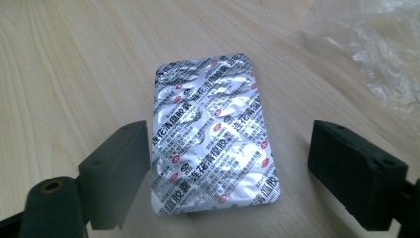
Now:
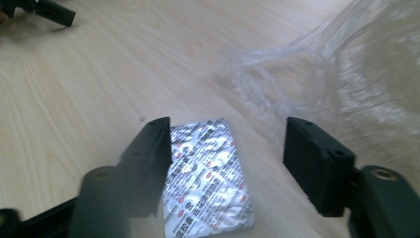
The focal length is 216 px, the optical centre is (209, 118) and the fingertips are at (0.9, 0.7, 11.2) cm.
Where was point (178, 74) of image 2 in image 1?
[241, 30]
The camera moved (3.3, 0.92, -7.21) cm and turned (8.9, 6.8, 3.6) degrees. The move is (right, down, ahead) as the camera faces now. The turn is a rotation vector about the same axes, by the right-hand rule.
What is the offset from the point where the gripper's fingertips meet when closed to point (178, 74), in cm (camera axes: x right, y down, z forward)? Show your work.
Same point in image 1: (241, 30)
Lens distortion: small
With the camera's turn undone = (241, 30) rotated by (-8.9, -6.8, -3.6) degrees = (210, 67)
Shift in x = 210 - 178 = 32 px
Pixels from centre = 210 - 209 = 1 px
Depth = (focal length * move right - pixels from centre * move ahead) / shift = (216 * 3.3 - 1 * (-7.21)) / 32 = (712.8 - (-7.21)) / 32 = 720.01 / 32 = 22.5 cm
Right of the camera = (x - centre x) * depth / focal length = (178 - 209) * 22.5 / 216 = -3.2 cm
Down from the camera = (y - centre y) * depth / focal length = (74 - 118) * 22.5 / 216 = -4.6 cm
From the fingertips = (right, down, depth) - fingertips = (-3.2, -4.6, 22.5) - (0.9, 0.7, 11.2) = (-4.1, -5.3, 11.3) cm
Between the fingers? no
